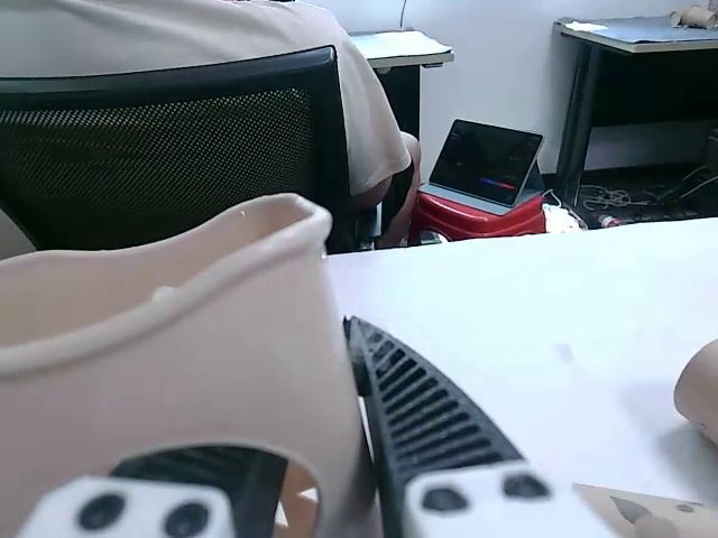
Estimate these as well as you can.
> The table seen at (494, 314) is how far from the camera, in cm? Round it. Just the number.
38
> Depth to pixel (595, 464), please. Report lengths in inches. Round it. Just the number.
11
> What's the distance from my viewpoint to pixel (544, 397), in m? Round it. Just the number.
0.31
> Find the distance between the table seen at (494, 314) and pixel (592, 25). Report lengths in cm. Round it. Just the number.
171
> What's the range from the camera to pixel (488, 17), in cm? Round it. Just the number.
172
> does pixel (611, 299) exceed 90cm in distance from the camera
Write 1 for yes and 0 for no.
0
